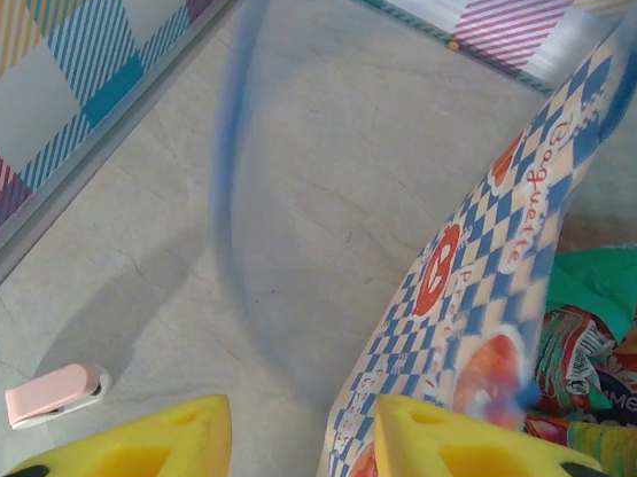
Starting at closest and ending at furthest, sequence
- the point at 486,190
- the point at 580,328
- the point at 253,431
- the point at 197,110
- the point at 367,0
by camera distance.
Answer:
the point at 486,190 → the point at 580,328 → the point at 253,431 → the point at 197,110 → the point at 367,0

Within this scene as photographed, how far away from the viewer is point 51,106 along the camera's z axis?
15.30 inches

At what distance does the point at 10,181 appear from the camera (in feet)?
1.27

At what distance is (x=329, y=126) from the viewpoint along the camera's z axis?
0.44m

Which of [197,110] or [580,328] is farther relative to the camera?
[197,110]

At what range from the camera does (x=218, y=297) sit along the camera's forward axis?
1.203 ft

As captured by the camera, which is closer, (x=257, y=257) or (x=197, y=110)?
(x=257, y=257)

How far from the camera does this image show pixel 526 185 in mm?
163

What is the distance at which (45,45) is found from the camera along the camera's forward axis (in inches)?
13.86

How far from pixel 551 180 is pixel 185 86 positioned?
381mm

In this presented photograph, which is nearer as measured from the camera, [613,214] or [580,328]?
[580,328]

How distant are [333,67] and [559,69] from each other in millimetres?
244

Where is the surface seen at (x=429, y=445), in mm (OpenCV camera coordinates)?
(17, 32, 68)

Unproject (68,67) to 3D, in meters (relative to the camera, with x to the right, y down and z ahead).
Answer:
(-0.219, -0.150, 0.385)

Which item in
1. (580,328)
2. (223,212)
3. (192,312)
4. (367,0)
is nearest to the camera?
(580,328)

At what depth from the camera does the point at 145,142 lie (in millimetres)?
409

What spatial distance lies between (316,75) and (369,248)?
193 millimetres

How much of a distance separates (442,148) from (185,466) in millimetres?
433

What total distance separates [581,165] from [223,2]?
1.707 ft

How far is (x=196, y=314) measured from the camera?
359 millimetres

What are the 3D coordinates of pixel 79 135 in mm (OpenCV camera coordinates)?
(-239, -103, 441)

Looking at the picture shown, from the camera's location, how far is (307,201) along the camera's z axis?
0.41 meters

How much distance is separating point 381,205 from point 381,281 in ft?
0.24
